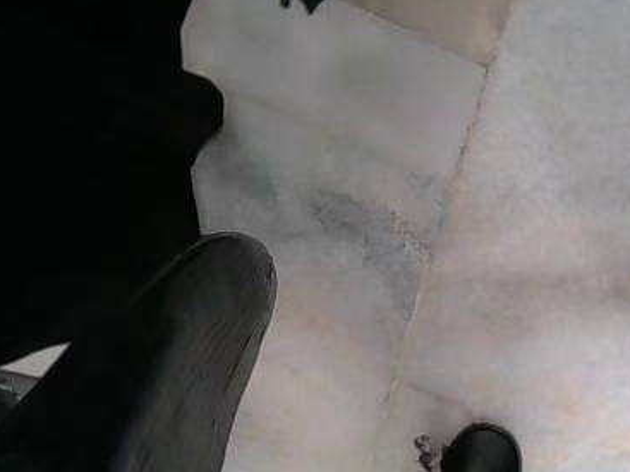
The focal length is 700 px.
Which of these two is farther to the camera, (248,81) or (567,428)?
(248,81)

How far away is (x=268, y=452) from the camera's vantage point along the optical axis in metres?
0.64

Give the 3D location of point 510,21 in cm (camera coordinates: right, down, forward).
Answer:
(17.7, -19.4, 61.9)

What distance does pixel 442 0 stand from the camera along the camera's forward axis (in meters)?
0.64

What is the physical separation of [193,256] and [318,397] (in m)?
0.56

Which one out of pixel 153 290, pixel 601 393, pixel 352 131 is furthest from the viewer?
pixel 352 131

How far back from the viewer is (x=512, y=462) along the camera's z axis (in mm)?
578

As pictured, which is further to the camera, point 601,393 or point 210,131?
point 210,131

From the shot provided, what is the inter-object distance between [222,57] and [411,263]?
26.8 centimetres

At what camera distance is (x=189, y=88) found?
67.3cm

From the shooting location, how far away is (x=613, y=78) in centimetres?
59.3

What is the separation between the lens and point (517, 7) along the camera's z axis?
0.62 meters

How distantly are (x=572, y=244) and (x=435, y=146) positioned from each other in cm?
15.2

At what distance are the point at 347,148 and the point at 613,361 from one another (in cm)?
30.7

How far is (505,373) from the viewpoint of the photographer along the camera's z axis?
0.59 meters

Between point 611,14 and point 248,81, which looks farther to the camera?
point 248,81

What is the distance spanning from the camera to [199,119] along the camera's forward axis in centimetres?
67.9

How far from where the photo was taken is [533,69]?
2.002ft

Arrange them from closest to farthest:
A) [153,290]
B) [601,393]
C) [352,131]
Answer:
1. [153,290]
2. [601,393]
3. [352,131]

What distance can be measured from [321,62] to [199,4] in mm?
135

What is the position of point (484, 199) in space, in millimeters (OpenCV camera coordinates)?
(153, -32, 611)

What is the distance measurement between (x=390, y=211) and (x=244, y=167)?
0.480 feet

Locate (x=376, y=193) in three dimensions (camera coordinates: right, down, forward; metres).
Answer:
(0.058, -0.038, 0.638)
